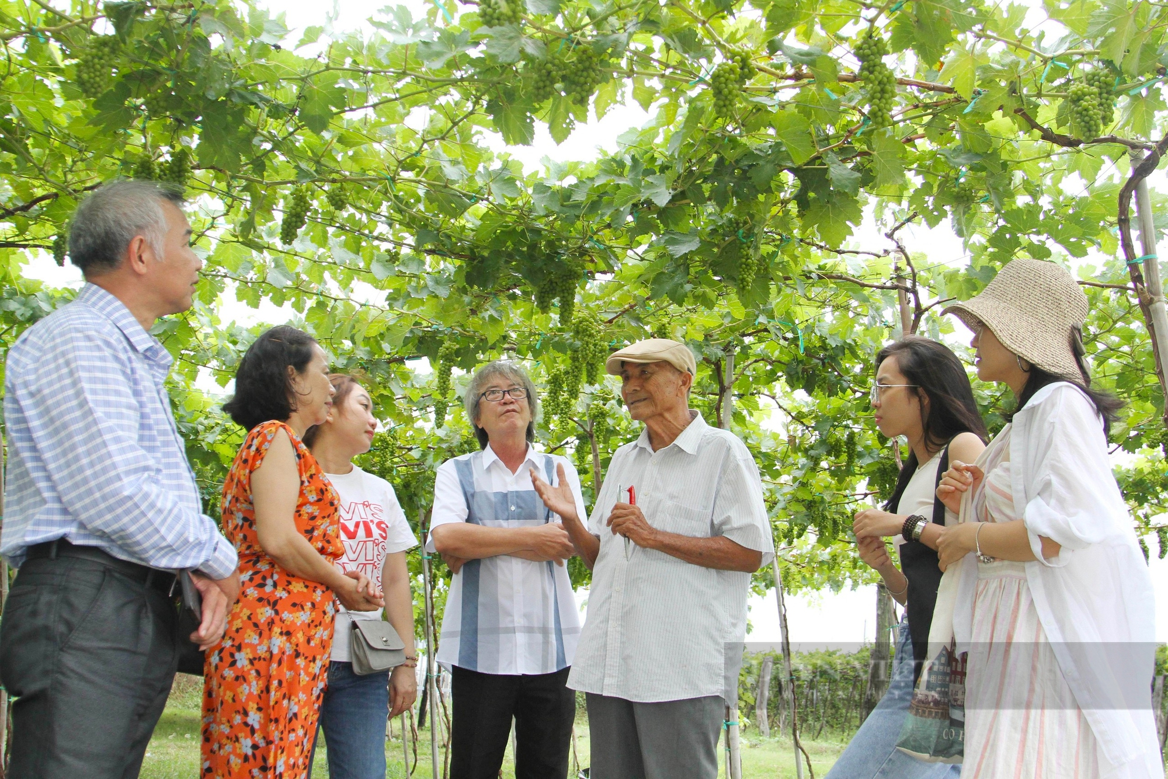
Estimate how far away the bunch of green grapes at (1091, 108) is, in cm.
279.1
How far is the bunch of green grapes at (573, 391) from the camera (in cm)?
485.2
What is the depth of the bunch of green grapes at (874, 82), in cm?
263.9
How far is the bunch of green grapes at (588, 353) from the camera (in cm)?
453.9
